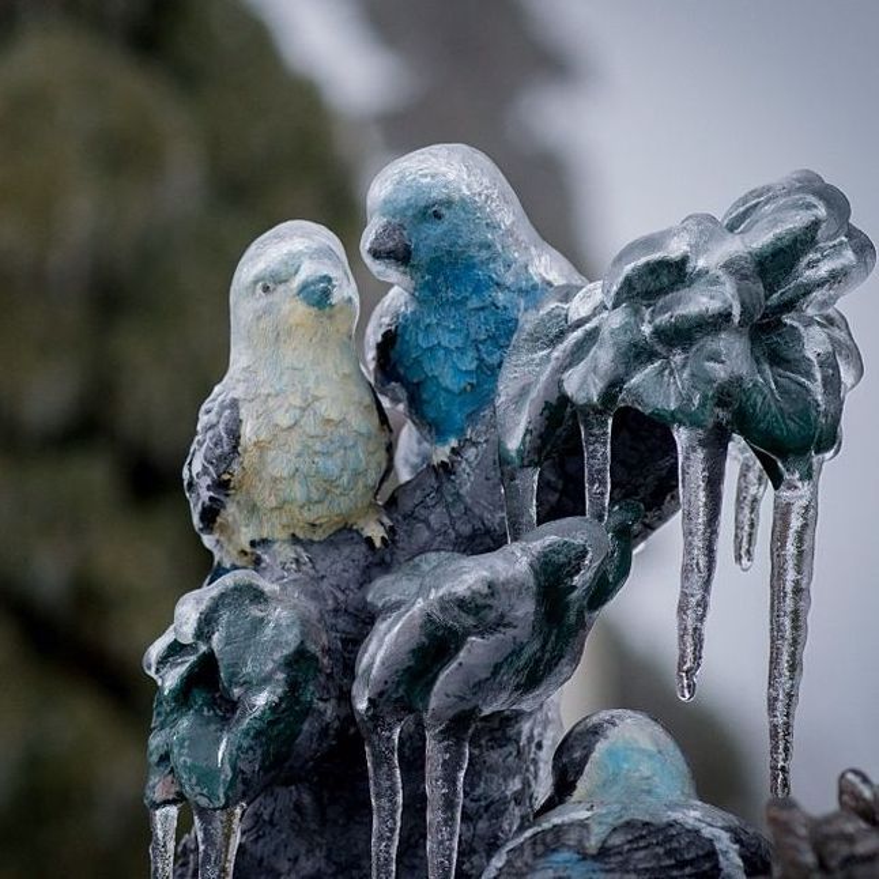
Depth reading at the bird statue at (290, 406) (centimetres)? Answer in JSON.

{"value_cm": 66.5}

What's the distance between the icicle at (789, 614) and the point at (354, 547) (centimetres)? Answer in JSON.

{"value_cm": 13.7}

Is the camera more than 50 centimetres away from the icicle at (789, 614)? Answer in JSON.

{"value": true}

What's the depth of the point at (746, 377) in this frame (centimetres)? Answer in JSON.

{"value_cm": 60.6}

Depth estimate for the point at (508, 332), please. [centimetres] Answer in JSON.

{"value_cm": 67.1}

Distance between the point at (540, 588) and the point at (746, 377) please
[centimetres] Answer in JSON.

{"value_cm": 8.1}

Quick one: depth of the point at (354, 547) (centimetres)? Answer in JSON.

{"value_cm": 67.6}

Range to the point at (540, 588) (centimetres)? Answer in JSON.

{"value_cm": 61.6}

